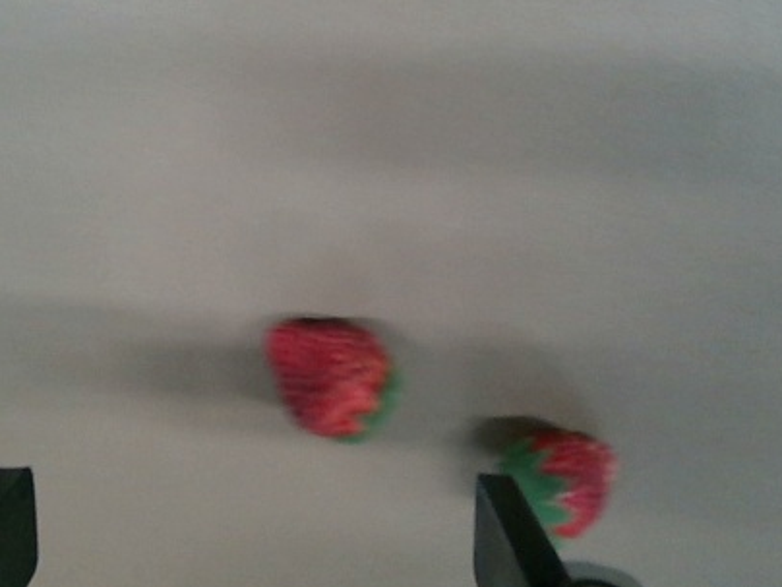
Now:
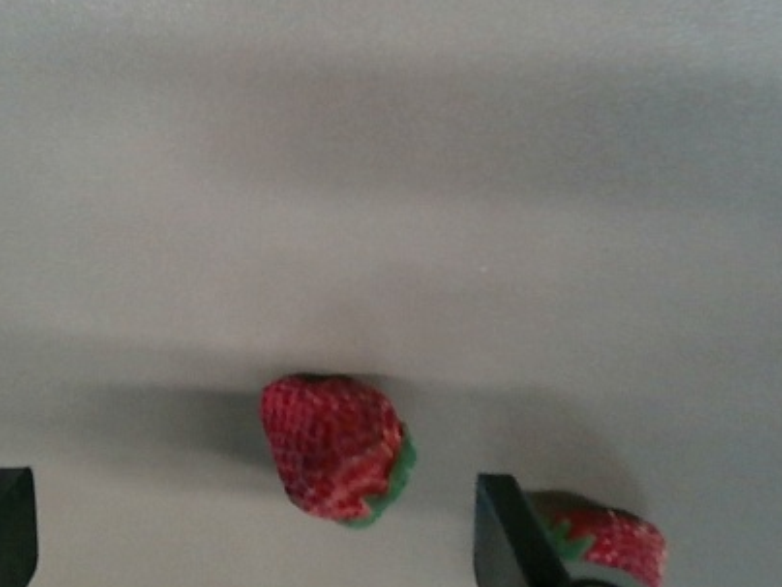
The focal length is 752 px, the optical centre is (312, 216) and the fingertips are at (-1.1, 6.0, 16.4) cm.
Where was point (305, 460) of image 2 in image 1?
[304, 387]
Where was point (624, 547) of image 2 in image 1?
[575, 458]
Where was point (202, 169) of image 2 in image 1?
[213, 145]
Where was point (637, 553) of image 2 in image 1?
[586, 463]
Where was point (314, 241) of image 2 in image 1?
[311, 204]
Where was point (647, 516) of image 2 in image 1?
[601, 436]
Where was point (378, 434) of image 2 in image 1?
[369, 367]
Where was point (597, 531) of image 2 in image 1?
[552, 446]
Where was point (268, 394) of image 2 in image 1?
[271, 333]
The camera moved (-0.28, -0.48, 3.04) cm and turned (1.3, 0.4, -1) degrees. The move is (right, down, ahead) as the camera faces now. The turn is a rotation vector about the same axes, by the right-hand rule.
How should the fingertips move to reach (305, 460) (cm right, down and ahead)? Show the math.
In image 1: (304, 387)
Lens distortion: small
Without the rotation = (304, 387) rotated by (-1.3, -0.4, 1) degrees = (296, 405)
Disparity in y = 405 − 460 = -55 px
Pixels from centre = 405 − 216 = 189 px
Depth = (focal length × move down − pixels from centre × move ahead) / disparity = (752 × (-0.48) − 189 × 3.04) / (-55) = (-360.96 − 574.56) / (-55) = -935.52 / (-55) = 17.0 cm
Right of the camera = (x − centre x) × depth / focal length = (305 − 312) × 17.0 / 752 = -0.2 cm
Down from the camera = (y − centre y) × depth / focal length = (460 − 216) × 17.0 / 752 = 5.5 cm
From the fingertips = (right, down, depth) − fingertips = (-0.2, 5.5, 17.0) − (-1.1, 6.0, 16.4) = (0.9, -0.5, 0.6) cm
Between the fingers? maybe
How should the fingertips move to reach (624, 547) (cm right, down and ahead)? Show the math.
In image 1: (575, 458)
Lens distortion: small
Without the rotation = (575, 458) rotated by (-1.3, -0.4, 1) degrees = (567, 481)
Disparity in y = 481 − 547 = -66 px
Pixels from centre = 481 − 216 = 265 px
Depth = (focal length × move down − pixels from centre × move ahead) / disparity = (752 × (-0.48) − 265 × 3.04) / (-66) = (-360.96 − 805.6) / (-66) = -1166.56 / (-66) = 17.7 cm
Right of the camera = (x − centre x) × depth / focal length = (624 − 312) × 17.7 / 752 = 7.3 cm
Down from the camera = (y − centre y) × depth / focal length = (547 − 216) × 17.7 / 752 = 7.8 cm
From the fingertips = (right, down, depth) − fingertips = (7.3, 7.8, 17.7) − (-1.1, 6.0, 16.4) = (8.4, 1.8, 1.3) cm
Between the fingers? no
